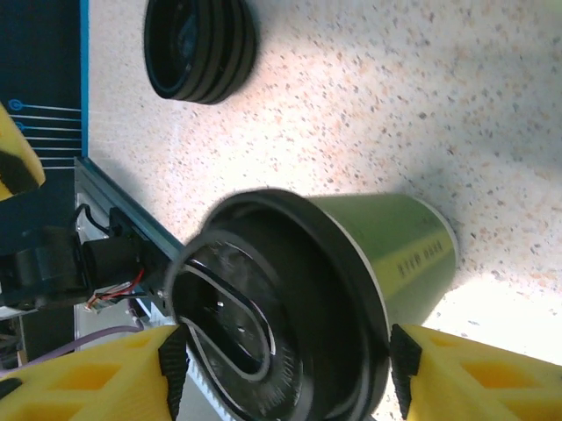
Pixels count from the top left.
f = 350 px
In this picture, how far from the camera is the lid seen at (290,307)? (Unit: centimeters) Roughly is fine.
I'd estimate 9 centimetres.
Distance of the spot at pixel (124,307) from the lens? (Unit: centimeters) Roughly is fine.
I'd say 55 centimetres.
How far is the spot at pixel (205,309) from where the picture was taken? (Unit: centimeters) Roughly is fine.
It's roughly 12 centimetres from the lens.
